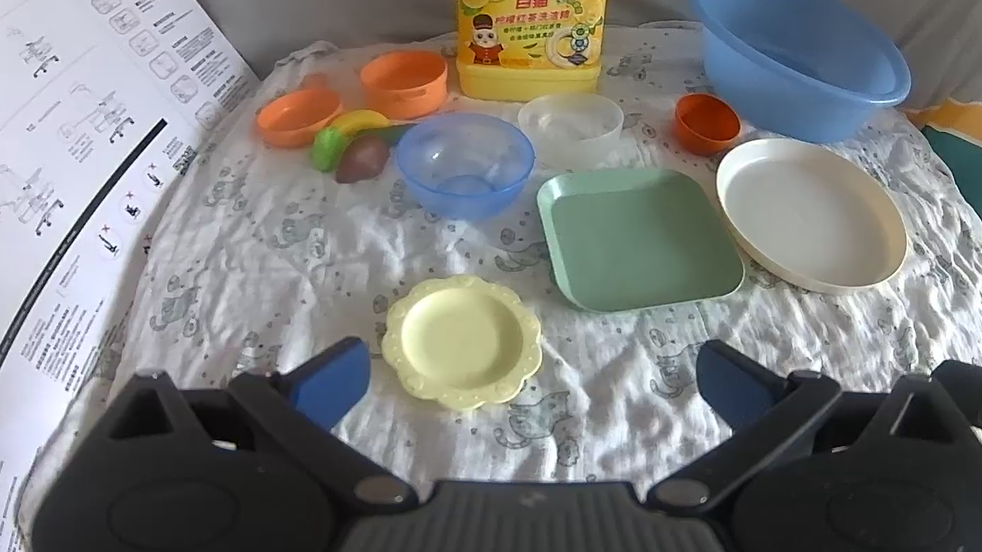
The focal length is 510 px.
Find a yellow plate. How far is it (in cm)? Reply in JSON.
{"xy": [462, 341], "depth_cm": 31.7}
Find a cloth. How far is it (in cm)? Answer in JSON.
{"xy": [265, 259], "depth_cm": 36.6}
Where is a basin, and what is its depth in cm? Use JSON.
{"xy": [802, 53], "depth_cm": 59.8}
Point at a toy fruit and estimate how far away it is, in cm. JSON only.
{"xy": [351, 146], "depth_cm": 42.7}
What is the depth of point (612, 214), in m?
0.409
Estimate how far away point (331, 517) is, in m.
0.053
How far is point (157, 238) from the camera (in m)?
0.375
